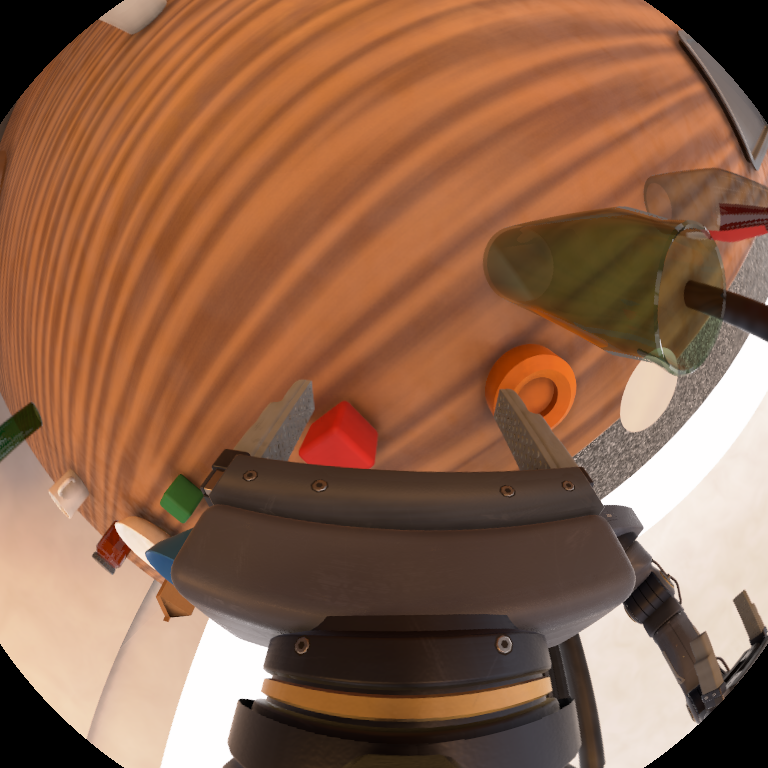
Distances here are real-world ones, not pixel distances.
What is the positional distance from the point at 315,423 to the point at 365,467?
0.056 meters

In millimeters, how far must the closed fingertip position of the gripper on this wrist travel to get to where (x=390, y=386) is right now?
49

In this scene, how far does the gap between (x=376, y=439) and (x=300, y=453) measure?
6.0 cm

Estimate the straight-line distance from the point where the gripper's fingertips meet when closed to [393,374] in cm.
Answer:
4.7

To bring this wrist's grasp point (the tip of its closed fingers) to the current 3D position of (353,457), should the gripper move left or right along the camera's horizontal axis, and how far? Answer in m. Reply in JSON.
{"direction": "left", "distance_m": 0.034}

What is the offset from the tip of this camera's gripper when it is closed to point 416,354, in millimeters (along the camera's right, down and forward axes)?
(10, -30, 36)

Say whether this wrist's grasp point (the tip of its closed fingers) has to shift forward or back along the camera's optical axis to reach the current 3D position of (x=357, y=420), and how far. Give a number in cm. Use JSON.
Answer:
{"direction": "forward", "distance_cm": 4.5}

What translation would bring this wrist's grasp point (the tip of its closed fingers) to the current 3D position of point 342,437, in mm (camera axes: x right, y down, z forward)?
(-40, 27, 19)

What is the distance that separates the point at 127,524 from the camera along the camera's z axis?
0.294m

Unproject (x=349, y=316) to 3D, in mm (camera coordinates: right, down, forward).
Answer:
(-24, -47, 190)

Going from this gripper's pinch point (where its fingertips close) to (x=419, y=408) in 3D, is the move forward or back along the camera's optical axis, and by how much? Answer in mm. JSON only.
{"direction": "forward", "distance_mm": 55}

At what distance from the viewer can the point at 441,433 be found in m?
0.228

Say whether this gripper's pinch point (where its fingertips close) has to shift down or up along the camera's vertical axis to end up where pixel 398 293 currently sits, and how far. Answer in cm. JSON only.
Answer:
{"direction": "up", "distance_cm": 7.0}

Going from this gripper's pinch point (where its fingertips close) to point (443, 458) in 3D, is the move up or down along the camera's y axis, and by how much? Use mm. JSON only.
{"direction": "down", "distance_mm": 57}

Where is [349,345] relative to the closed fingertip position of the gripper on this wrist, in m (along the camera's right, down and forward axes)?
(-0.038, -0.037, 0.036)

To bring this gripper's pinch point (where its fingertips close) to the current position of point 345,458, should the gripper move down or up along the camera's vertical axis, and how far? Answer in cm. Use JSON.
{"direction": "down", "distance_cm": 4.3}

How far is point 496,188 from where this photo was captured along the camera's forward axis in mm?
145

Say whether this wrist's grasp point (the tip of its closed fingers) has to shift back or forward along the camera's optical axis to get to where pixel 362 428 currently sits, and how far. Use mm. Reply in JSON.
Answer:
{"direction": "forward", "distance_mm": 44}

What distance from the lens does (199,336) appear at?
7.89 inches

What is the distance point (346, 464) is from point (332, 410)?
1.73 inches
